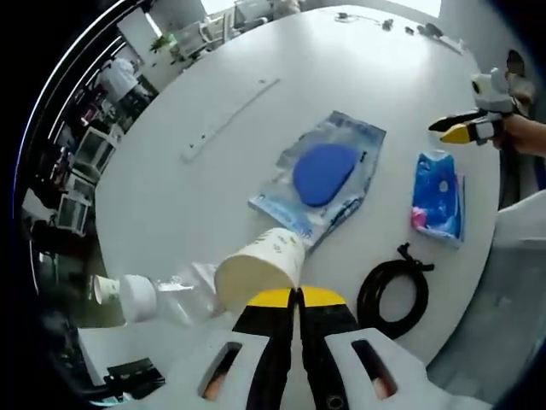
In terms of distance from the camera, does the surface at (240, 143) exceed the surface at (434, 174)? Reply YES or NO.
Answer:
YES
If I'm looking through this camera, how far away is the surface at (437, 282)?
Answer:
approximately 18.2 centimetres
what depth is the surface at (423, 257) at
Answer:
approximately 19.8 centimetres
